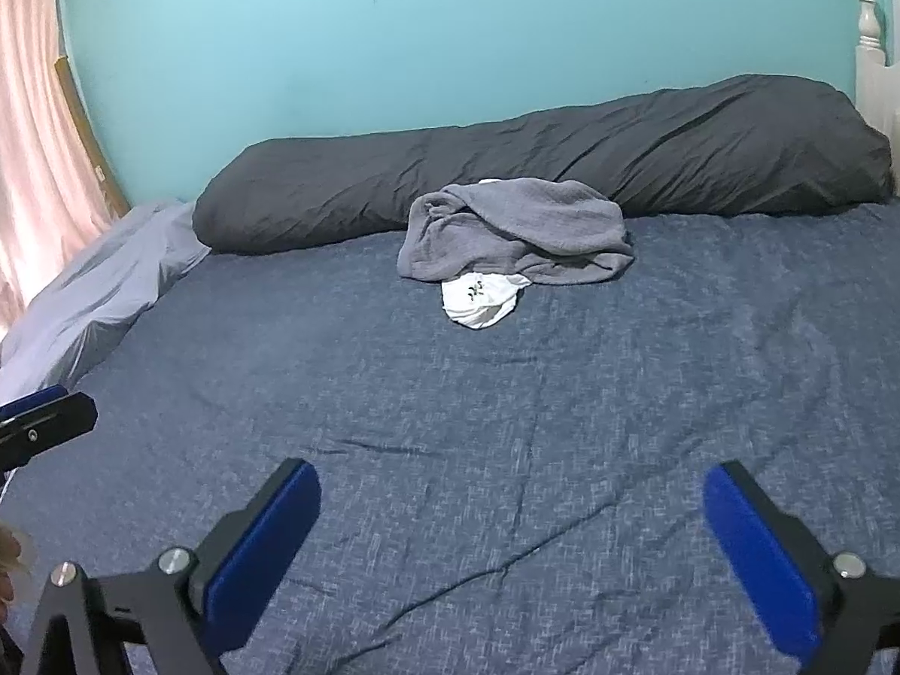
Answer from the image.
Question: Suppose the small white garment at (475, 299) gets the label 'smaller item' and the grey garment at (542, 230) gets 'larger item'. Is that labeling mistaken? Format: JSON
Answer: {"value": "no"}

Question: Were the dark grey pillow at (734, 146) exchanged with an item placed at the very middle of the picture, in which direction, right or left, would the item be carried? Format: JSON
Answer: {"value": "right"}

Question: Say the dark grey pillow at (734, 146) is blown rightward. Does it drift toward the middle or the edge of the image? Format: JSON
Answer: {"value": "the edge"}

